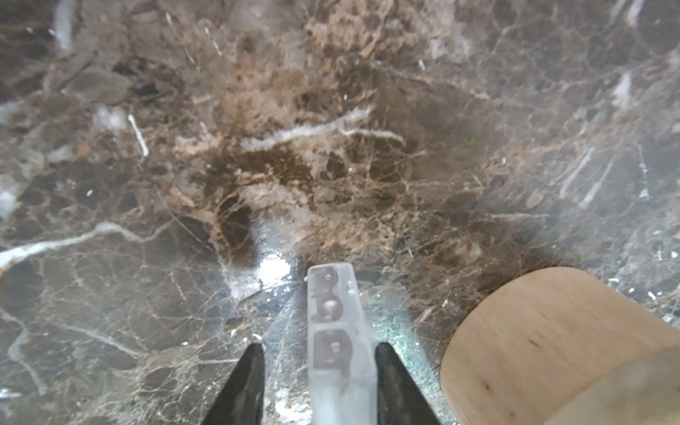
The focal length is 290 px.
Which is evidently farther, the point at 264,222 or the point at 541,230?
the point at 541,230

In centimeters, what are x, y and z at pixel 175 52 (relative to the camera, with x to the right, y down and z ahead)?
(-5.0, -4.5, 8.1)

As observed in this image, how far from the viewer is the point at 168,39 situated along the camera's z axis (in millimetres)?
79

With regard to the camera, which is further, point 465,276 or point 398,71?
point 465,276

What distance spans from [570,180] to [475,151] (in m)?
0.06

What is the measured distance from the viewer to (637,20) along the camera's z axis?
0.12 meters

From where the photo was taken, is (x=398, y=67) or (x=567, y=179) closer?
(x=398, y=67)

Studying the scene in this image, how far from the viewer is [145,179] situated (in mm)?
92

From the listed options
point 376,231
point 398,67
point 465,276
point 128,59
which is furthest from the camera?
point 465,276

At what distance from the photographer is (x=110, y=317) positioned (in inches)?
4.23

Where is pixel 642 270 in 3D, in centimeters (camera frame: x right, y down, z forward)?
(17.4, 3.1, 18.2)

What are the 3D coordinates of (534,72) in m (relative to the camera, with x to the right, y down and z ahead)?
(0.075, -0.051, 0.115)

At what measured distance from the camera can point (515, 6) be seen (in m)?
0.10

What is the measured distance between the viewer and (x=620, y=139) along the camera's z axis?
0.455ft

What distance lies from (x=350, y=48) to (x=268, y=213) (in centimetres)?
6.2

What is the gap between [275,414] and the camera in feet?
0.50

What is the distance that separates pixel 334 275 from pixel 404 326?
0.181 ft

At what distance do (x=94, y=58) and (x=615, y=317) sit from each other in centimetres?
21.2

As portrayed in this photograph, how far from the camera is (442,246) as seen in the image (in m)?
0.14

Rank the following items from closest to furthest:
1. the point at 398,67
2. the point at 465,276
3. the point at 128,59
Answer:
the point at 128,59 < the point at 398,67 < the point at 465,276

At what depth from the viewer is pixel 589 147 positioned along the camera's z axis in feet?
0.45

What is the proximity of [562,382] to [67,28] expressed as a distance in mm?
201

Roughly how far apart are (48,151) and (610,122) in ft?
0.71
